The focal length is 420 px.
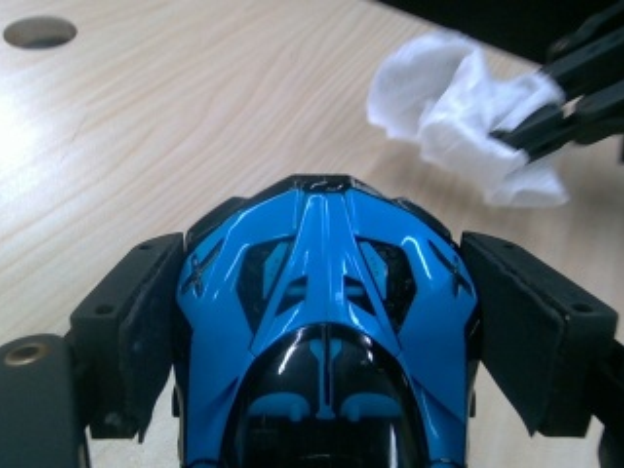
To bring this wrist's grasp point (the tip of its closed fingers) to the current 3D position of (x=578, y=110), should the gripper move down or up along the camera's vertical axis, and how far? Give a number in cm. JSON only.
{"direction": "up", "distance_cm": 6.1}

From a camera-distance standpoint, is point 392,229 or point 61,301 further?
point 61,301

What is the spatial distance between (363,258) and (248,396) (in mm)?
31

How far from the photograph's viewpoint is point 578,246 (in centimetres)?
25.4

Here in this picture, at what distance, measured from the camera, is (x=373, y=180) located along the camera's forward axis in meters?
0.258

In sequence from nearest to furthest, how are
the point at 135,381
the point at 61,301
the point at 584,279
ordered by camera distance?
the point at 135,381, the point at 61,301, the point at 584,279

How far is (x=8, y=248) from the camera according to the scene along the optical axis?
187 mm

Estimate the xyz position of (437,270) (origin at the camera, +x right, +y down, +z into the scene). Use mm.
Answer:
(23, 7, 81)

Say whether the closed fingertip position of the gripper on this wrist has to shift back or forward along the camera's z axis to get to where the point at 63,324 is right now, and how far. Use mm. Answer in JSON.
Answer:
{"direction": "forward", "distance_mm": 56}

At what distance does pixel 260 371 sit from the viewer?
69mm

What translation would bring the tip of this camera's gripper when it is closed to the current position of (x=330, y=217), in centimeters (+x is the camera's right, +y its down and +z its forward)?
(0.2, -1.1, -3.4)

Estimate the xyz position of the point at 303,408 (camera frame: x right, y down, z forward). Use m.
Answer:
(-0.001, 0.028, 0.067)

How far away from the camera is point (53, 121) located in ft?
0.794

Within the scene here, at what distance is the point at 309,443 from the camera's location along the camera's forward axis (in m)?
0.066

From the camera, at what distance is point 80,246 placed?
194mm

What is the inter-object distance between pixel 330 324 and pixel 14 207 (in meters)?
0.201

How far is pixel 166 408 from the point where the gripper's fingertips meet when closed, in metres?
0.094

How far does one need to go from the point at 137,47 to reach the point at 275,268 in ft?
0.970

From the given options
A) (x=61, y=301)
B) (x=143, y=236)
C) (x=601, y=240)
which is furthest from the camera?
(x=601, y=240)

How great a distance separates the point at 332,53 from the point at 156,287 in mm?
311

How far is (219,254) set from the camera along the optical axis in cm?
8.0

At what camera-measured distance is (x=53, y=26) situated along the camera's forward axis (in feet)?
1.012

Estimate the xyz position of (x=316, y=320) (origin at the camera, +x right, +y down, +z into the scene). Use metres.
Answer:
(0.001, 0.015, 0.072)

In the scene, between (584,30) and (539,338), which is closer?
(539,338)

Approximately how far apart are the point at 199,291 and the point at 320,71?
0.923 ft

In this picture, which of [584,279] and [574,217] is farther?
[574,217]

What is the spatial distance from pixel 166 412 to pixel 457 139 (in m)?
0.172
